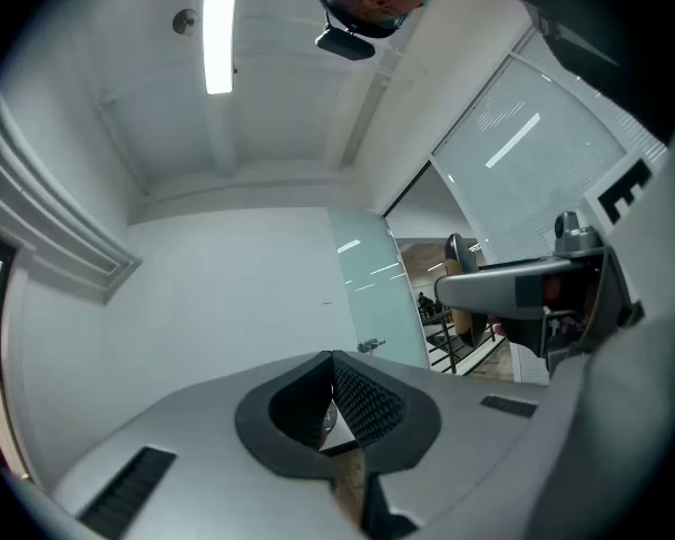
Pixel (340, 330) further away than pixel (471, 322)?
yes
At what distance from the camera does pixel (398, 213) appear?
about 244 cm
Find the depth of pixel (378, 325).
about 162 cm
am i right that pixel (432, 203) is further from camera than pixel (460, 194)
yes
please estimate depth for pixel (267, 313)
about 134 cm
